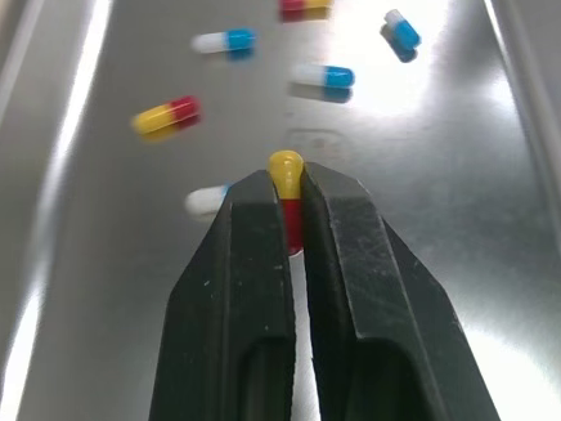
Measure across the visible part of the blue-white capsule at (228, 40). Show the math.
Real size: about 2.4 cm
Opposite edges: (191, 43), (254, 38)
Apparent size = sqrt((254 - 191)^2 + (43 - 38)^2) = 63 px
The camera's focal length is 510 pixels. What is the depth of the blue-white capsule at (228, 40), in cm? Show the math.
Distance = focal length * real size / apparent size = 510 * 2.4 / 63 = 19.4 cm
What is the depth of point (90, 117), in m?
0.182
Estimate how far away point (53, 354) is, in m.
0.139
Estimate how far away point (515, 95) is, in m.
0.174
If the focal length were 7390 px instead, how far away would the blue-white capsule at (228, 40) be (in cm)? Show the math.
Distance = focal length * real size / apparent size = 7390 * 2.4 / 63 = 281.5 cm
